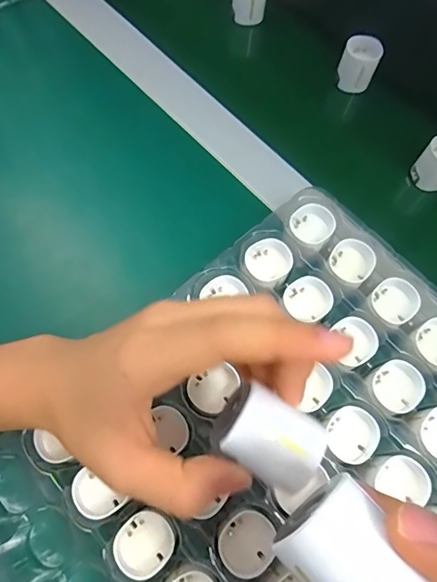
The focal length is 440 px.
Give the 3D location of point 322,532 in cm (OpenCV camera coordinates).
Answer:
(2.7, 6.4, 11.7)

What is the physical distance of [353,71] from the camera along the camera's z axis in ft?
1.30

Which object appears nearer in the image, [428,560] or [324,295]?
[428,560]

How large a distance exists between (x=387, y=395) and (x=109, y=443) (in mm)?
178

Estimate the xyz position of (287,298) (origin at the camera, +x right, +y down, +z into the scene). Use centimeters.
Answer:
(4.5, 0.5, 28.8)

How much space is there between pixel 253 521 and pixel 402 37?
2.001ft

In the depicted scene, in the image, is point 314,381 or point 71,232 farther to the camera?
point 71,232

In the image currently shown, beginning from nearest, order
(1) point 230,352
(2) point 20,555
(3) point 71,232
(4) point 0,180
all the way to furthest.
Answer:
(1) point 230,352 < (2) point 20,555 < (4) point 0,180 < (3) point 71,232

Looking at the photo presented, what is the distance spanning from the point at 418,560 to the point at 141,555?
0.18 metres

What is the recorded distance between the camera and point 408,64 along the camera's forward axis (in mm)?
586

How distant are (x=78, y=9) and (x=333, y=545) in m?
0.47

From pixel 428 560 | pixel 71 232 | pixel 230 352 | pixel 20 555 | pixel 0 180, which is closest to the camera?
pixel 428 560

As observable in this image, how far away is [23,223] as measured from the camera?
1.653 ft

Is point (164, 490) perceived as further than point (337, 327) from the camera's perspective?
No

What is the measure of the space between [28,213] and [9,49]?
0.17 m

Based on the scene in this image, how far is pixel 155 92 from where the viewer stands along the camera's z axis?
421 mm

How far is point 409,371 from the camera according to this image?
268 millimetres

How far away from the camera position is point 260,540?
0.799 feet

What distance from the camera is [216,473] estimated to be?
16.6 cm

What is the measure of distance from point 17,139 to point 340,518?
0.46m

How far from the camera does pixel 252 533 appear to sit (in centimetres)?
24.3

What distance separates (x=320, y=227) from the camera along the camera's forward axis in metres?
0.31

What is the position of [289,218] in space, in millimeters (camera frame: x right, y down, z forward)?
(48, -49, 302)
